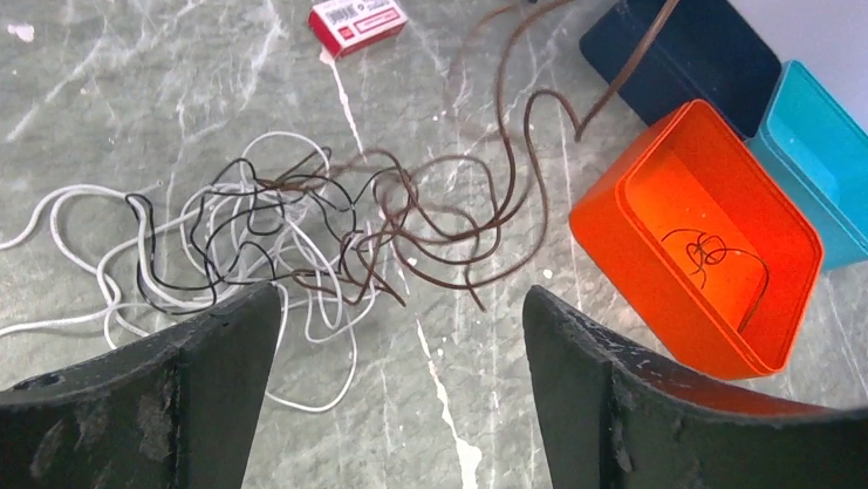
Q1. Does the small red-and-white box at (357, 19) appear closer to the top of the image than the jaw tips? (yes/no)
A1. Yes.

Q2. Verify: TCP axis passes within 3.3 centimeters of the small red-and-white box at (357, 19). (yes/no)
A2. No.

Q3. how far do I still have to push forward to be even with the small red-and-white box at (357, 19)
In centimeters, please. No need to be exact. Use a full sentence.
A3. Projected onto the approach axis, the distance from the fingertips to the small red-and-white box at (357, 19) comes to 27 centimeters.

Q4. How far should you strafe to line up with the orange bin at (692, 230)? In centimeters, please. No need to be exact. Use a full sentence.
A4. Compared with the fingertips, the orange bin at (692, 230) sits off to the side by 24 centimeters right.

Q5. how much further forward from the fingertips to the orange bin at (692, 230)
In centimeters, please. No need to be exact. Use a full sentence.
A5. In the gripper's forward direction, the gap from the tips to the orange bin at (692, 230) measures 20 centimeters.

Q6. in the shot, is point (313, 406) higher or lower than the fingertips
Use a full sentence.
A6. In the shot, point (313, 406) appears lower than the fingertips.

